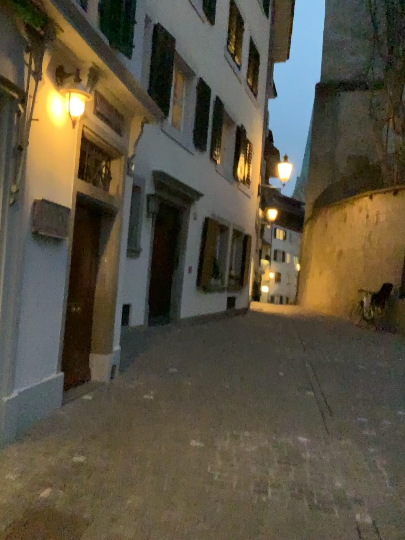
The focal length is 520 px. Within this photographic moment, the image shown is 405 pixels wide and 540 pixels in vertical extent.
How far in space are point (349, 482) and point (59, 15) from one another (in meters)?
3.69

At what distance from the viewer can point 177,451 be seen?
3686mm

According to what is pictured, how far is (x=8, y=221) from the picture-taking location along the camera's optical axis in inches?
138

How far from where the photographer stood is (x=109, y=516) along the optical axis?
2665 millimetres

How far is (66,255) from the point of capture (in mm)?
4388

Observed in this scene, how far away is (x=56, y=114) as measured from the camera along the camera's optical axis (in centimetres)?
398

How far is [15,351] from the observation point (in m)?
3.67

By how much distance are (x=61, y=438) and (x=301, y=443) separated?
1.86m

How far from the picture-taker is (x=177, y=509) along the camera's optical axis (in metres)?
2.82

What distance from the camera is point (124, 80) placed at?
4804 millimetres

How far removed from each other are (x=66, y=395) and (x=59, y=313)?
82cm

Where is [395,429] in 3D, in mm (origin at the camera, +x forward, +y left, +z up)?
(4640, -1723, -1423)

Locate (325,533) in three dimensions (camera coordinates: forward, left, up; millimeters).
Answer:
(2747, -653, -1401)

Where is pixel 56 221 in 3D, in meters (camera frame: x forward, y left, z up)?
(4.11, 1.17, 0.39)

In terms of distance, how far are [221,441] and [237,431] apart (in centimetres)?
32

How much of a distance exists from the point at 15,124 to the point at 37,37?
2.00ft

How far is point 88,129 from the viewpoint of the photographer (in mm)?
4474
